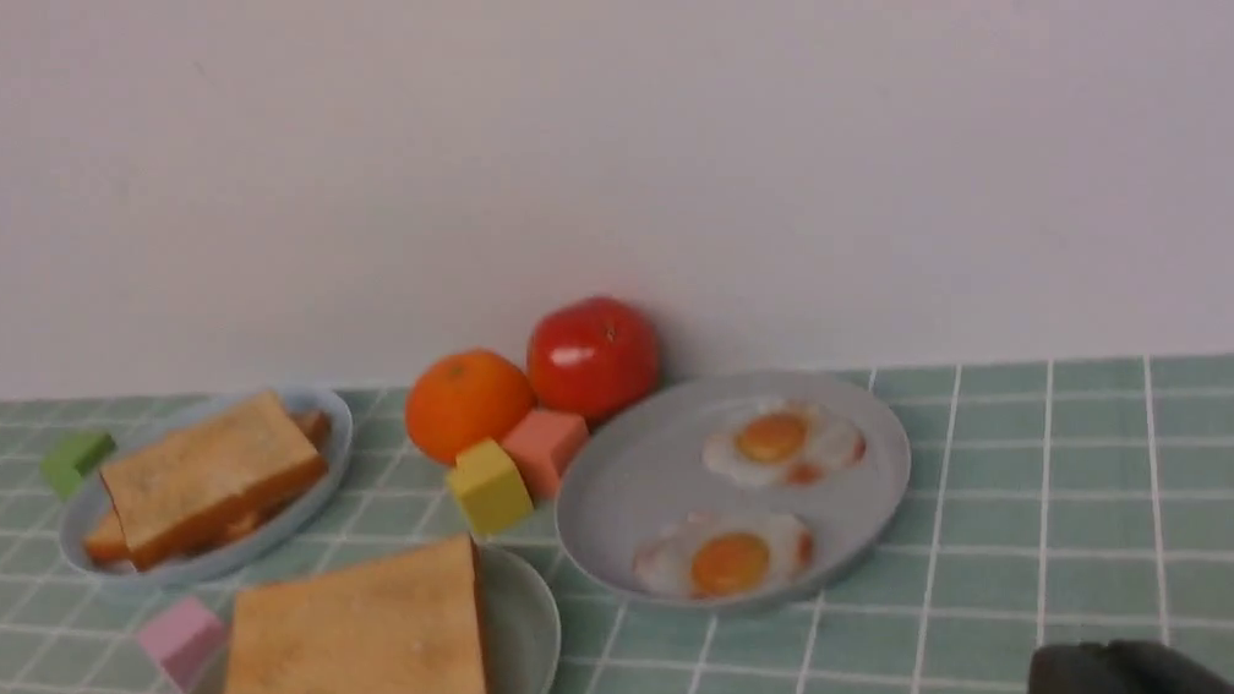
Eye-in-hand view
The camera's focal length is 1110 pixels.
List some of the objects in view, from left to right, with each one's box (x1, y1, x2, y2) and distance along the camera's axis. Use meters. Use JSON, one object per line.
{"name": "green cube", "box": [40, 431, 116, 501], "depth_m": 0.727}
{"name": "sandwich", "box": [83, 409, 332, 565], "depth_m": 0.671}
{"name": "sandwich", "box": [100, 390, 328, 572], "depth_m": 0.657}
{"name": "pink cube", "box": [137, 596, 226, 694], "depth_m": 0.552}
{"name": "orange fruit", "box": [405, 349, 535, 466], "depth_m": 0.635}
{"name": "yellow cube", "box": [447, 439, 534, 535], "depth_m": 0.595}
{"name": "pink cube", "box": [502, 409, 588, 501], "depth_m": 0.609}
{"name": "gray plate", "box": [556, 372, 911, 612], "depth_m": 0.620}
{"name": "fried egg", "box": [633, 512, 814, 600], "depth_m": 0.546}
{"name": "fried egg", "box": [703, 400, 866, 487], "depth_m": 0.605}

